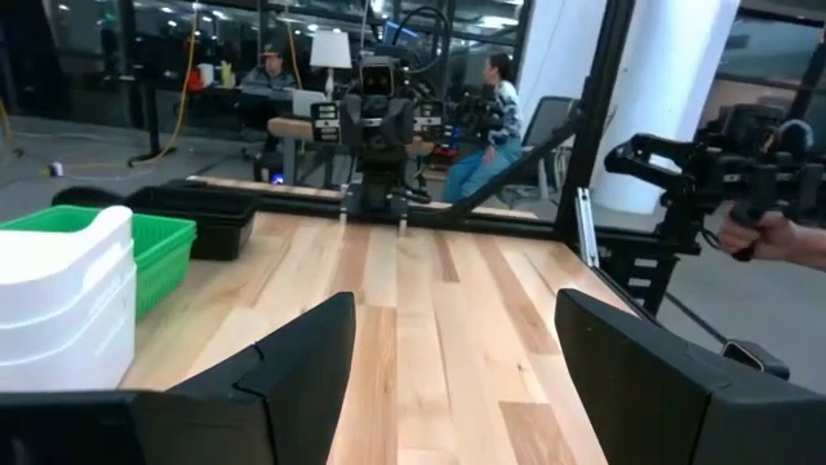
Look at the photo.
After a 7 cm push forward along its pointing axis, is the end effector still shy of the white basket at x=84, y=366? Reply YES or NO.

YES.

what in-plane offset gets the end effector aligned with the white basket at x=84, y=366 in the wrist cam view

Left 23.3 cm; down 12.0 cm.

